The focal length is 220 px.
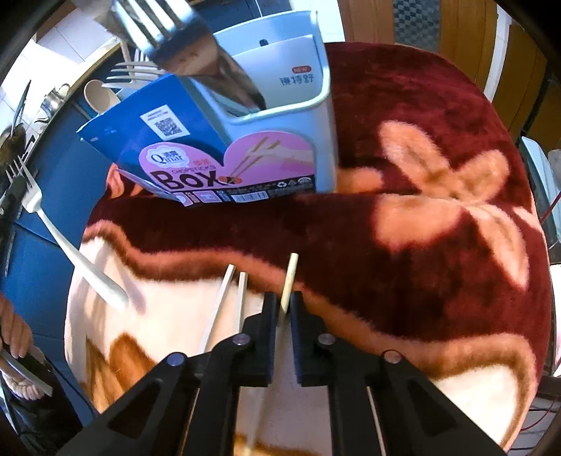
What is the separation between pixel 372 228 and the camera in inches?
4.88

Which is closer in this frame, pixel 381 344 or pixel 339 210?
pixel 381 344

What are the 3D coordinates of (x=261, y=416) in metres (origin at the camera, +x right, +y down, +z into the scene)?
(-0.012, 0.109, 0.103)

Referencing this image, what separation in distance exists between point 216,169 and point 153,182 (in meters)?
0.062

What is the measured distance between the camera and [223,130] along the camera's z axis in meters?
0.093

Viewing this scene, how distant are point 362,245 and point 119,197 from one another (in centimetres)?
30.5

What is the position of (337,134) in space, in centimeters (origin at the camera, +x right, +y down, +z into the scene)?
(4.9, -9.5, 16.5)

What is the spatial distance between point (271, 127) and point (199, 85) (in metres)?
0.040

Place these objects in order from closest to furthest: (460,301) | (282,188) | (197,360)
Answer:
(197,360) → (460,301) → (282,188)

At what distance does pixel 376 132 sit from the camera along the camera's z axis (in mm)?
153

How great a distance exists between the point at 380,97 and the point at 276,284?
204mm

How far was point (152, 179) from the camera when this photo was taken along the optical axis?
13.3cm

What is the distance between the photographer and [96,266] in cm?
19.9

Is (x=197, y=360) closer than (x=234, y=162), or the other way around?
(x=197, y=360)

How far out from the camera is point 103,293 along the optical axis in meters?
0.141

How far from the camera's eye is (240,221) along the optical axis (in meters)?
0.153

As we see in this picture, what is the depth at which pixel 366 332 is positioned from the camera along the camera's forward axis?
106mm

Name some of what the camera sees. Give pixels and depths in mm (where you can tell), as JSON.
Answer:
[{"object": "wooden chopstick", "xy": [290, 277], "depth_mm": 125}, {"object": "thin fork", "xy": [69, 252]}, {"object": "light-blue chopstick box", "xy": [280, 140], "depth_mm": 100}, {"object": "plush maroon blanket", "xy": [420, 105], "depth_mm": 147}]
